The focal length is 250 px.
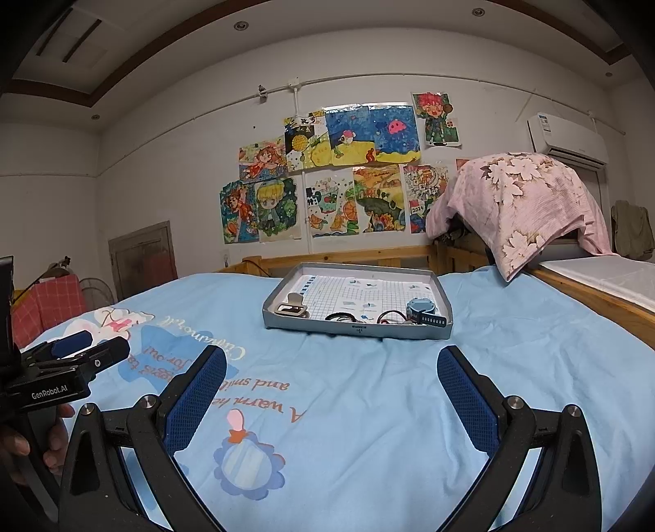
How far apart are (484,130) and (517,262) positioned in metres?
1.173

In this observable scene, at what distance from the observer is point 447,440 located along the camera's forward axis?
0.171 meters

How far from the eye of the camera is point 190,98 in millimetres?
1308

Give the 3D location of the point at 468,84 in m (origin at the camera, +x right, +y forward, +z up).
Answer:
(0.864, 1.043, 1.199)

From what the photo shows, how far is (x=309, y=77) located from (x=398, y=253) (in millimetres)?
1210

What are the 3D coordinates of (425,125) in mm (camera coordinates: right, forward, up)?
(541, 1164, 857)

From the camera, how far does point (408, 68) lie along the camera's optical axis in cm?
108.6

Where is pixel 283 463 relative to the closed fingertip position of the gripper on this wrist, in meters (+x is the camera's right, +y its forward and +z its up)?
(-0.041, 0.040, -0.123)

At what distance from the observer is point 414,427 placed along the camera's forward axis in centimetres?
20.1

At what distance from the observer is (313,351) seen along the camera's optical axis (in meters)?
0.395

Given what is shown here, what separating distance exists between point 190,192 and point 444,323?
1684 mm

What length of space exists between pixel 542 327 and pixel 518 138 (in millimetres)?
1509

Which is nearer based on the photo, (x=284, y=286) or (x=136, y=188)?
(x=284, y=286)

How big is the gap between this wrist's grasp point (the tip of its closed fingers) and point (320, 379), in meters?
0.209

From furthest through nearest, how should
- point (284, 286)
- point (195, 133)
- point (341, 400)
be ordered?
1. point (195, 133)
2. point (284, 286)
3. point (341, 400)

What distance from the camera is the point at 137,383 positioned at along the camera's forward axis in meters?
0.255

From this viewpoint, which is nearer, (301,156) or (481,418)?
(481,418)

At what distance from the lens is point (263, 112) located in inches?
50.31

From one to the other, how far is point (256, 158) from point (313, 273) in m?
1.040

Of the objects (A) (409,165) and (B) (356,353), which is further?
(A) (409,165)

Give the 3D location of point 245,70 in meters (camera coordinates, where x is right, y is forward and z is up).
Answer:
(-0.570, 1.218, 1.410)

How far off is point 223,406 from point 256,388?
0.053 metres

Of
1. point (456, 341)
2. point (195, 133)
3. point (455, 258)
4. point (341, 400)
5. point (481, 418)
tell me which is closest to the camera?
point (481, 418)

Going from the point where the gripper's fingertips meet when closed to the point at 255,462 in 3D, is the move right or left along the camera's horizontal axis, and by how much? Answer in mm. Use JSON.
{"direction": "left", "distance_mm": 65}

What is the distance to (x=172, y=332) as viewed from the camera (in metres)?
0.390

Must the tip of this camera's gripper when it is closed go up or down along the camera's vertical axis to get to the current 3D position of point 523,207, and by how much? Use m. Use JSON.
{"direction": "up", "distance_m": 0.209}

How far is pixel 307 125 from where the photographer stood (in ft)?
4.145
